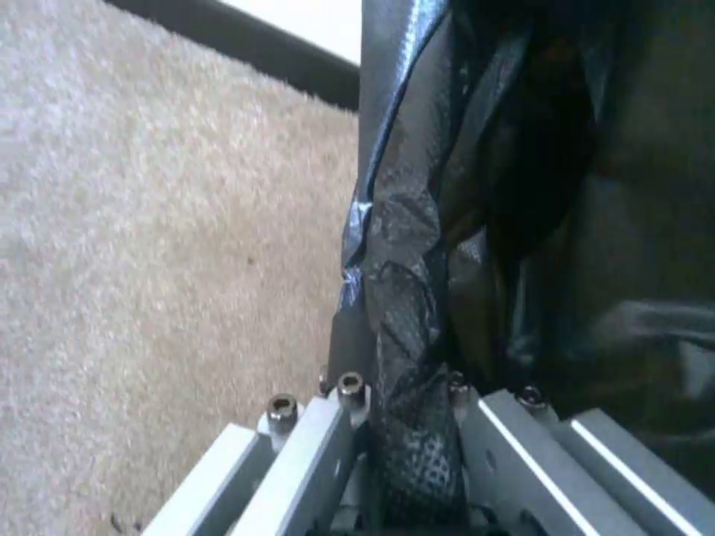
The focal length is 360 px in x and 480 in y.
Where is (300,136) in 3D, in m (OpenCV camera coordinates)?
(-0.069, -0.129, 0.456)

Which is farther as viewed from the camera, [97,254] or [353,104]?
[353,104]

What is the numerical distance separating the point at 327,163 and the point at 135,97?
224 millimetres

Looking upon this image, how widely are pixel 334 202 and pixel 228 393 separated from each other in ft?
0.666

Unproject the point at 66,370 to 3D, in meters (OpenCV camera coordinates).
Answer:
(-0.248, 0.063, 0.309)

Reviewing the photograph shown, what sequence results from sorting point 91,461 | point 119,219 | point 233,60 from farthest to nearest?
1. point 233,60
2. point 119,219
3. point 91,461

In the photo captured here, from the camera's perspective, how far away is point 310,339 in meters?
0.380

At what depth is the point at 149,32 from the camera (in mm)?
441

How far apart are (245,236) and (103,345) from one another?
5.91 inches

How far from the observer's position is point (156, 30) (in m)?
0.444

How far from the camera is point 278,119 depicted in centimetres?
45.5

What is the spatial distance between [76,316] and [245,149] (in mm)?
212

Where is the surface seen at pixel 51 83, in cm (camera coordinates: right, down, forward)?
(-32.8, -15.4, 38.8)

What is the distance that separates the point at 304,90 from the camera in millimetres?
477

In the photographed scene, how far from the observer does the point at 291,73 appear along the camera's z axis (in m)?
0.463

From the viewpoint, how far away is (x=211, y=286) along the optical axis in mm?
367

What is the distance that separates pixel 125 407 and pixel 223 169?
0.683ft

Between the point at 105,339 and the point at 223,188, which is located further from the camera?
the point at 223,188

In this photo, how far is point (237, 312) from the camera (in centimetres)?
36.6

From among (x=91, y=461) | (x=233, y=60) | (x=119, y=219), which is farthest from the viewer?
(x=233, y=60)

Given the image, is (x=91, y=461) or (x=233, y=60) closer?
(x=91, y=461)

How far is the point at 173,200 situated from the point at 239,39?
17.6 cm

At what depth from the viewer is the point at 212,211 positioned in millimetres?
392
